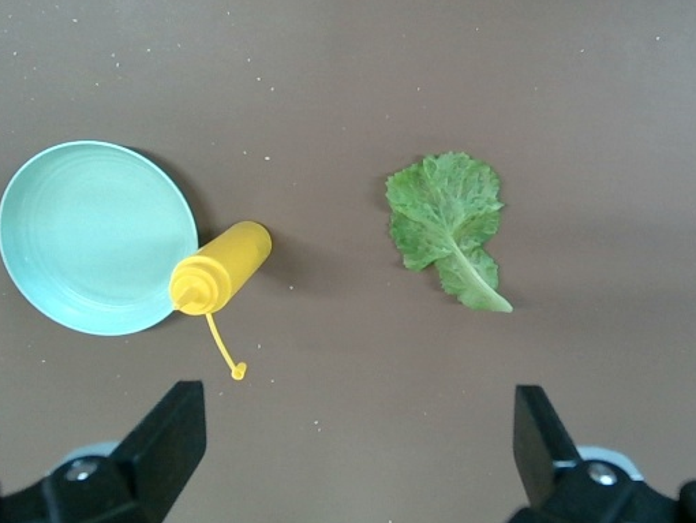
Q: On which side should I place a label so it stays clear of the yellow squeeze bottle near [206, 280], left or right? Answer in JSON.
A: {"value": "right"}
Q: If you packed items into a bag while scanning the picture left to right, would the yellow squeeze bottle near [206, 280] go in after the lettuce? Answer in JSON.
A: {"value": "no"}
